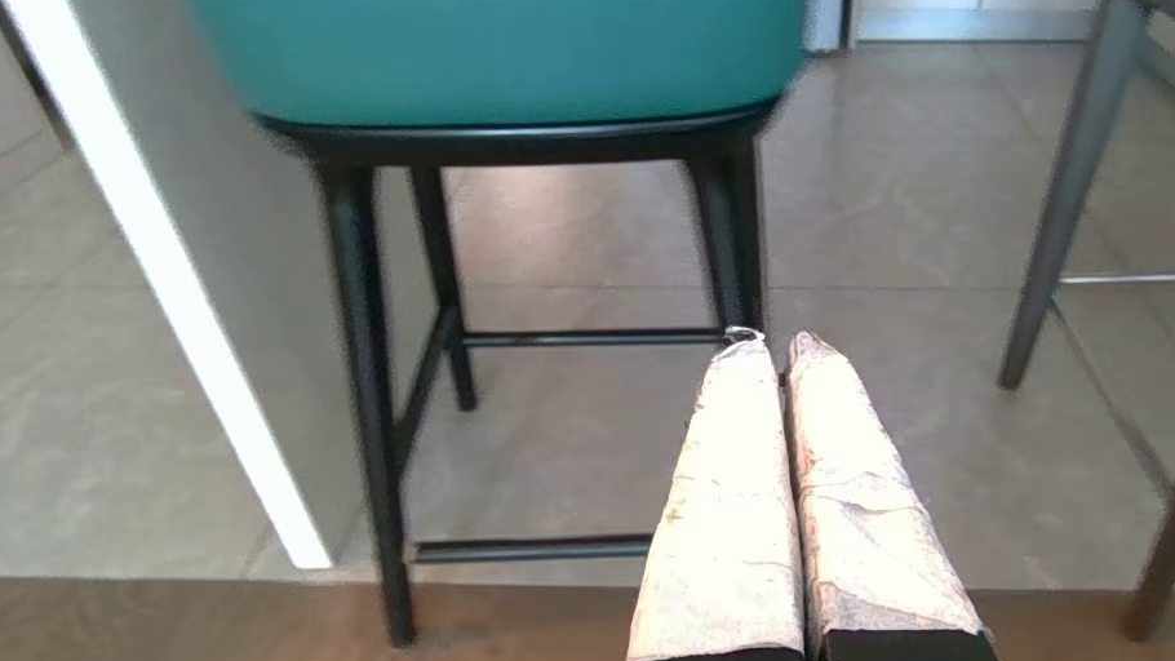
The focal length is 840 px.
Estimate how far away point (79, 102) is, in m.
0.600
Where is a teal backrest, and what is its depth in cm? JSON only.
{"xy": [376, 29], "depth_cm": 45.9}
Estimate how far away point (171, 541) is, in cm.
98.5
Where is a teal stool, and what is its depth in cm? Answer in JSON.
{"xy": [422, 52], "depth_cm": 47.0}
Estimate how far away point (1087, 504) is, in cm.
101.3
